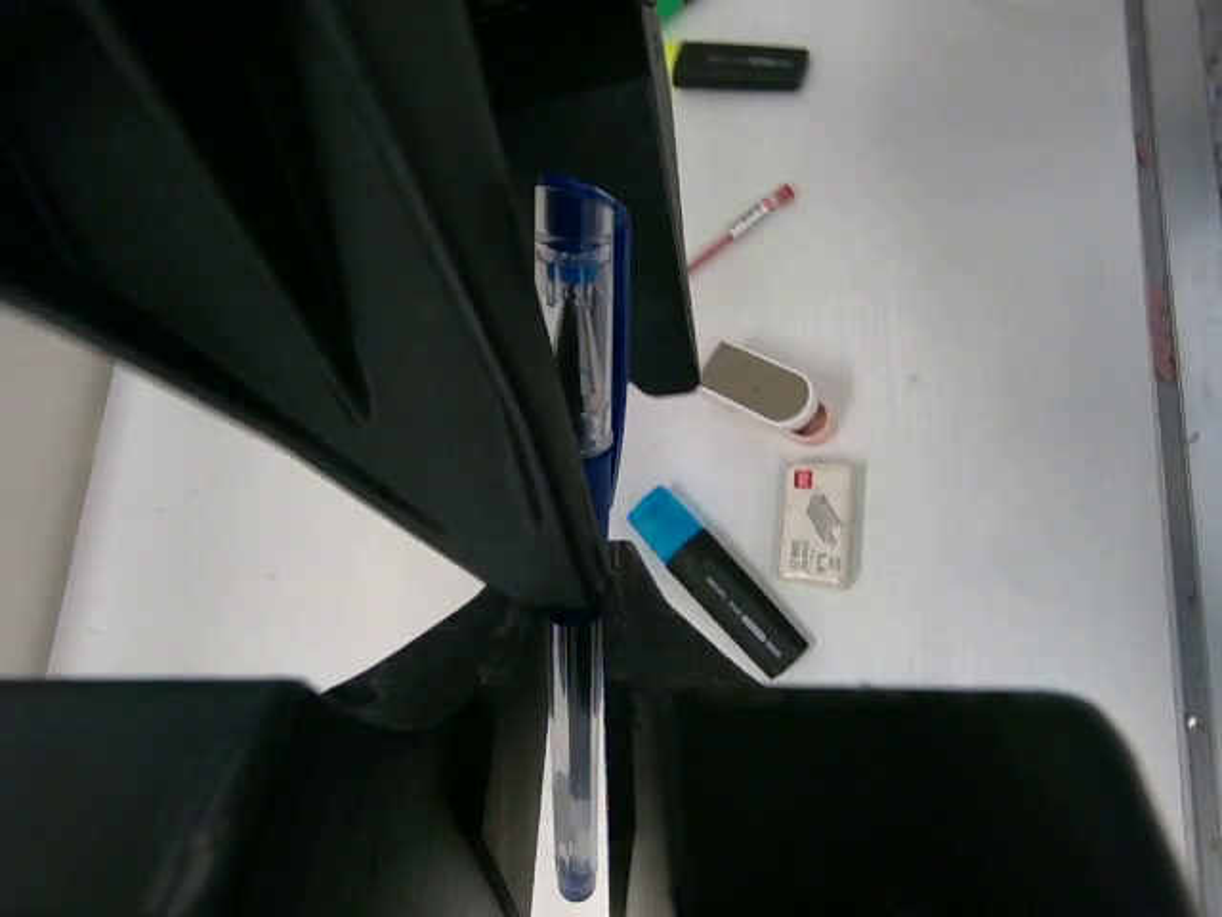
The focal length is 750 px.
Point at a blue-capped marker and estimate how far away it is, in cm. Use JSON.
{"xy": [694, 554], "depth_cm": 35.4}
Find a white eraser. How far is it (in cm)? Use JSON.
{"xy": [816, 514], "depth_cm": 33.5}
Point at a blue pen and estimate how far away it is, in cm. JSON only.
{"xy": [579, 220], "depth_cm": 9.0}
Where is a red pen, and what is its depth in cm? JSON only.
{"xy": [783, 195], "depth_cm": 38.5}
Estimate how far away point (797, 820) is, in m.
0.030
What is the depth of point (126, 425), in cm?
57.9
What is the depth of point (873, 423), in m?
0.348
